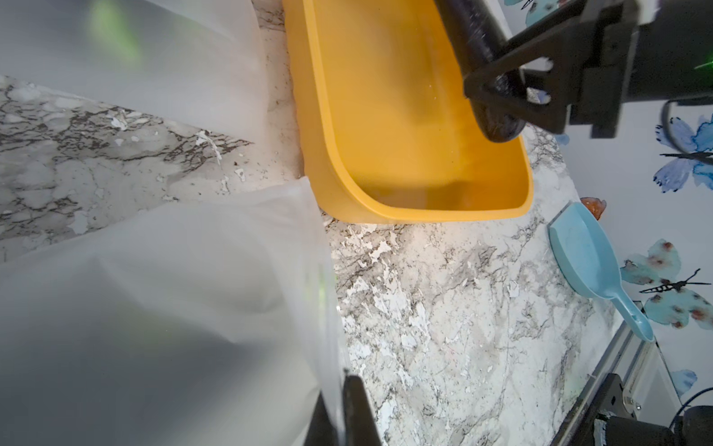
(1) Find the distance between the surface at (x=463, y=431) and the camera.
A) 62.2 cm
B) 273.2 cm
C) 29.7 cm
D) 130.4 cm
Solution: C)
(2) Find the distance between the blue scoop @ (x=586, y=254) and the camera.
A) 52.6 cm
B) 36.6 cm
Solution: A)
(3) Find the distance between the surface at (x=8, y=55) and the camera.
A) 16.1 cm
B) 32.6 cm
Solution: A)
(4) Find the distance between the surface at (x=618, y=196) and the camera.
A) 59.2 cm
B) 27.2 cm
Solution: A)
